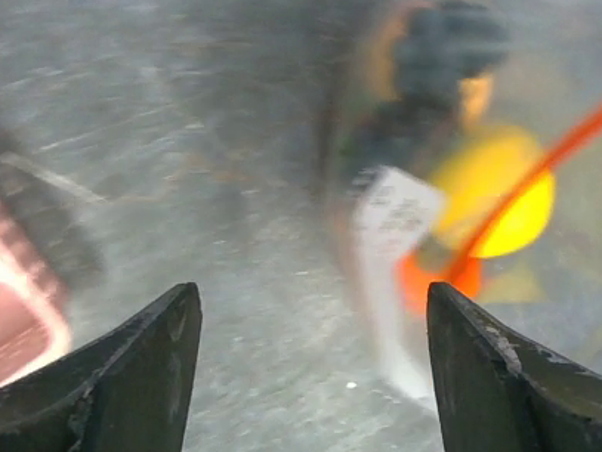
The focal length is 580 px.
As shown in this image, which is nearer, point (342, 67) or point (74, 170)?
point (74, 170)

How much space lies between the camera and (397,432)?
45.2 centimetres

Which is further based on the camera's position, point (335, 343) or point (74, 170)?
point (335, 343)

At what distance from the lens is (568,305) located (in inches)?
18.72

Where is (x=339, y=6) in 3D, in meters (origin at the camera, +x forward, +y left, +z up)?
(0.390, -0.026, 0.149)

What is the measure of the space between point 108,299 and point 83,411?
1.052 ft

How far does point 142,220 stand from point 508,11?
0.997 feet

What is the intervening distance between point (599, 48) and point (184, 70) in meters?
0.323

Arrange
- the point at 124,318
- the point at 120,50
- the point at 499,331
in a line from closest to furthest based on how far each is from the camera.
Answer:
the point at 499,331
the point at 120,50
the point at 124,318

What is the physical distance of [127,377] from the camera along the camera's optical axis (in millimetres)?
93

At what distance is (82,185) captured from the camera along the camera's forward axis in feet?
1.203

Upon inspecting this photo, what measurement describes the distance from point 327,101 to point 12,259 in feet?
0.721

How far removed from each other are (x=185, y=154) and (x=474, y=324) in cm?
29.9

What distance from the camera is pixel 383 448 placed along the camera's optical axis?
1.480 ft

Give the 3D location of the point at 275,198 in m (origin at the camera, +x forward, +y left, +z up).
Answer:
(0.399, 0.017, 0.019)

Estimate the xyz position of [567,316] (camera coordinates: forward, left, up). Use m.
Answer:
(0.477, -0.224, -0.076)

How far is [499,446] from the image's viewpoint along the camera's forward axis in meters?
0.089

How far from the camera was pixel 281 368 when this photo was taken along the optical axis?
0.419m

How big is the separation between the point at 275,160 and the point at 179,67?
0.087 meters

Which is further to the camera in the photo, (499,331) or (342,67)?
(342,67)

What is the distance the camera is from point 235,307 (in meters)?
0.404

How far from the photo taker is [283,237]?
0.405 meters

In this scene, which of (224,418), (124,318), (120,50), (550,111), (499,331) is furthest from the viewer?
(550,111)
